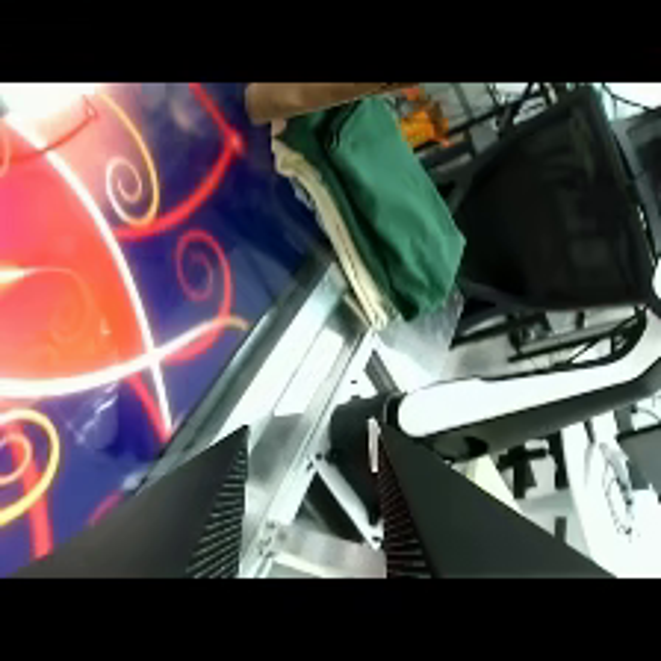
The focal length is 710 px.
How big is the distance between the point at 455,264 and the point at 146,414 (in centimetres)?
54.2

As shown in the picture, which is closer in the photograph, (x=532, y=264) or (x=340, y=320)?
(x=340, y=320)

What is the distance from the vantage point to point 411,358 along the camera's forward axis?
1.021 metres

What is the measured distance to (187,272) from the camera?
685 mm

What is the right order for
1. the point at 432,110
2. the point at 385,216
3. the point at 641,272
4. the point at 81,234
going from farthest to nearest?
the point at 432,110, the point at 641,272, the point at 385,216, the point at 81,234

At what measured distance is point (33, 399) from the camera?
51.7 cm

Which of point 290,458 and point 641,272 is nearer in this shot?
point 290,458

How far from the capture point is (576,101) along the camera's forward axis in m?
1.446

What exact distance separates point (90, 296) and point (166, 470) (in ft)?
0.531

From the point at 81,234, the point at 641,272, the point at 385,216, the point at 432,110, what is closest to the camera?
the point at 81,234

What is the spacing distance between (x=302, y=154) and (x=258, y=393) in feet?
0.932

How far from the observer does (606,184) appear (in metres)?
1.477

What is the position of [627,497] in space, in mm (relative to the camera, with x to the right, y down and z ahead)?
(822, 400, 1824)

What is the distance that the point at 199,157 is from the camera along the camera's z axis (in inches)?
29.07

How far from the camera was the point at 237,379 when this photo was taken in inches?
28.15

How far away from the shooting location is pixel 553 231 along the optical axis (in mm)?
1572

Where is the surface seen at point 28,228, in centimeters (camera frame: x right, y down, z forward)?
(-21.5, -8.7, 54.5)

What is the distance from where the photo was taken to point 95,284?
58.9 cm

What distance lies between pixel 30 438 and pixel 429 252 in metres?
0.584

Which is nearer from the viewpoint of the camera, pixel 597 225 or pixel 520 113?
pixel 597 225

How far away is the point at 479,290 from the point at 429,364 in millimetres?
652

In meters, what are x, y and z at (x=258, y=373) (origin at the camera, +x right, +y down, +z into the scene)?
(-0.051, 0.032, 0.725)

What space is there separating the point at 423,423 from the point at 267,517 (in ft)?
0.591
